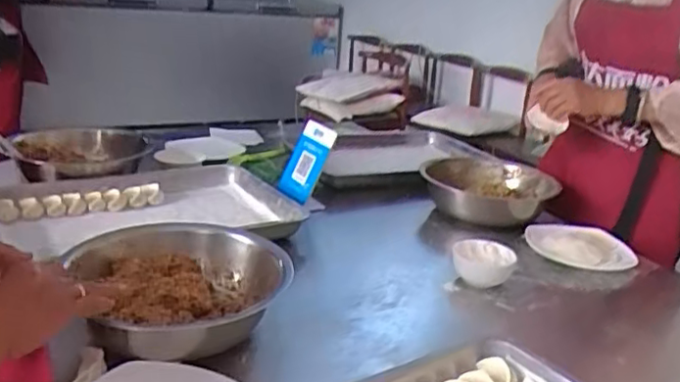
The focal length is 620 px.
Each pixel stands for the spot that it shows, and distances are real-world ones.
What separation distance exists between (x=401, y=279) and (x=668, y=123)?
0.576 metres

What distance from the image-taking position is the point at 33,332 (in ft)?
1.898

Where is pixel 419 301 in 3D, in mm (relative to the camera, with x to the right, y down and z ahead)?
(123, 170, 954)

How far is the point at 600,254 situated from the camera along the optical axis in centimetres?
111.3

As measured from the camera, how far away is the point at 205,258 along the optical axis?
0.946m

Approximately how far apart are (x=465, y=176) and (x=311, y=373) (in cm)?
75.9

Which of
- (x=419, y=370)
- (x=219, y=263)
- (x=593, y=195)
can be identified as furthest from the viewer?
(x=593, y=195)

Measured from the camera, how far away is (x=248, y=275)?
913 millimetres

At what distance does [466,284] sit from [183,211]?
595mm

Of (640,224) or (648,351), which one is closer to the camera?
(640,224)

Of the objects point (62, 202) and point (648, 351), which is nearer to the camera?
point (62, 202)

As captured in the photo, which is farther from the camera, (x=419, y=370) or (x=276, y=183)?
(x=276, y=183)

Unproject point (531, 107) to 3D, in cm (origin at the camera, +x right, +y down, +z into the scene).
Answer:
(36.8, -16.1, 118.9)

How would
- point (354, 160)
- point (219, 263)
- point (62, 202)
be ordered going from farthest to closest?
point (354, 160) > point (62, 202) > point (219, 263)

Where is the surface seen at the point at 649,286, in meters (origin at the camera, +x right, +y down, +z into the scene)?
(0.545, 0.168, 1.091)

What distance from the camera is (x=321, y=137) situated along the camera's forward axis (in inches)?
50.54

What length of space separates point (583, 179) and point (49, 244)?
1.077 m

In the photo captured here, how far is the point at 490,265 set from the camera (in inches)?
39.83

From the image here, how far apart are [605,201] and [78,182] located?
1.093 metres

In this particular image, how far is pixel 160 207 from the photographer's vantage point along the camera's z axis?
1.259m

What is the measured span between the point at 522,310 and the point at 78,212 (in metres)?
0.841

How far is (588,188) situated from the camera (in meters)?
1.318

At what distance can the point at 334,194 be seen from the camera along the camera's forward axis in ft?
4.708
